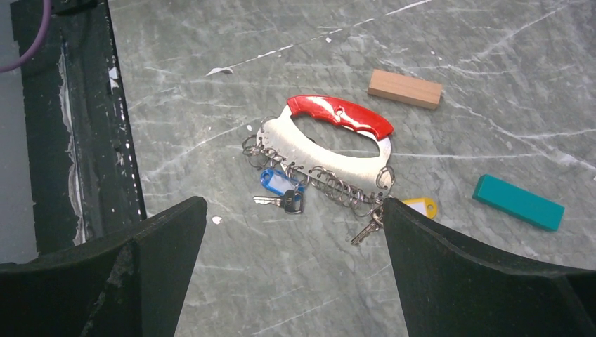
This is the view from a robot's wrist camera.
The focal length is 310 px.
From the camera's view, can you rule out the teal block at (x=524, y=205) being to the left of the red curved clip?
yes
Reading the scene right to left like a line of text, which comes first, the blue tag at (x=276, y=182) or the teal block at (x=524, y=205)?
the teal block
To close up the packing gap between the gripper and the red curved clip, which direction should the red curved clip be pushed, as seen from the camera, right or left?
left
